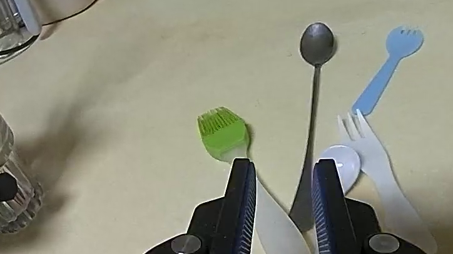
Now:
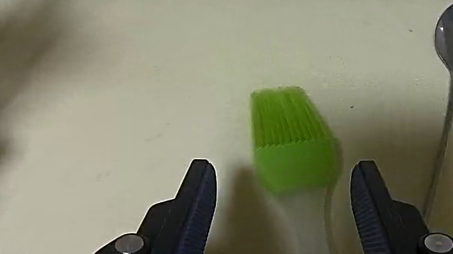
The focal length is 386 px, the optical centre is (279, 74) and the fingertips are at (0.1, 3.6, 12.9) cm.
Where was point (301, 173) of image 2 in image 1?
[230, 142]
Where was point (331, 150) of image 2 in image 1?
[245, 127]
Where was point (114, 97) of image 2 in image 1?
[124, 151]
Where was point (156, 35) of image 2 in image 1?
[140, 113]
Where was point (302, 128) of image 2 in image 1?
[225, 121]
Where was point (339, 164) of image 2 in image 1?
[251, 134]
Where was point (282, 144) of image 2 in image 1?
[215, 131]
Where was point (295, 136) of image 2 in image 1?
[222, 126]
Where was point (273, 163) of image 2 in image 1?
[212, 142]
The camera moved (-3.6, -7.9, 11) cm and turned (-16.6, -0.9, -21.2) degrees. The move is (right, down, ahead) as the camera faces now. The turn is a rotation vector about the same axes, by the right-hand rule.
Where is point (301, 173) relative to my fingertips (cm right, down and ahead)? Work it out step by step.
Match in image 1: (230, 142)
Lens distortion: small
Corrected for the turn = (230, 142) rotated by (16.6, 0.9, 21.2) degrees = (236, 11)
Shift in y = 11 - 173 = -162 px
Pixels from centre = 11 - 74 = -63 px
Depth = (focal length · move down - pixels from centre · move ahead) / shift = (386 · (-7.9) - (-63) · 11) / (-162) = (-3049.4 - (-693)) / (-162) = -2356.4 / (-162) = 14.5 cm
Right of the camera ≈ 0.8 cm
Down from the camera ≈ 3.9 cm
Offset = (right, down, depth) - fingertips = (0.8, 3.9, 14.5) - (0.1, 3.6, 12.9) = (0.7, 0.3, 1.6) cm
If I closed now, would that point be between the fingertips? no
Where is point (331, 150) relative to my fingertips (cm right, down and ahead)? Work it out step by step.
Match in image 1: (245, 127)
Lens distortion: small
Corrected for the turn = (245, 127) rotated by (16.6, 0.9, 21.2) degrees = (255, 2)
Shift in y = 2 - 150 = -148 px
Pixels from centre = 2 - 74 = -72 px
Depth = (focal length · move down - pixels from centre · move ahead) / shift = (386 · (-7.9) - (-72) · 11) / (-148) = (-3049.4 - (-792)) / (-148) = -2257.4 / (-148) = 15.3 cm
Right of the camera = (x - centre x) · depth / focal length = (331 - 279) · 15.3 / 386 = 2.1 cm
Down from the camera = (y - centre y) · depth / focal length = (150 - 74) · 15.3 / 386 = 3.0 cm
Offset = (right, down, depth) - fingertips = (2.1, 3.0, 15.3) - (0.1, 3.6, 12.9) = (2.0, -0.6, 2.4) cm
If I closed now, would that point be between the fingertips? no
